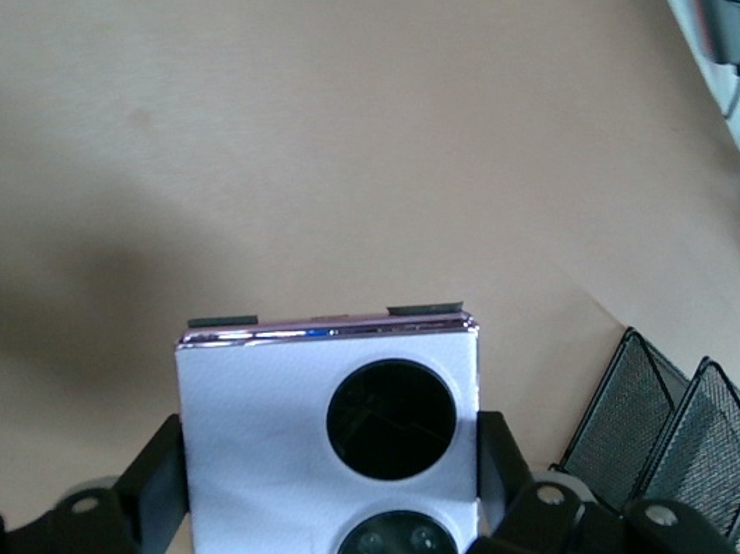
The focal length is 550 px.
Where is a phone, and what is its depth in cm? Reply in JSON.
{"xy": [331, 425], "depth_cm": 13.1}
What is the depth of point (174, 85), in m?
0.231
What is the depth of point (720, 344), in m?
0.581
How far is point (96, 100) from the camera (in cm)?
21.6
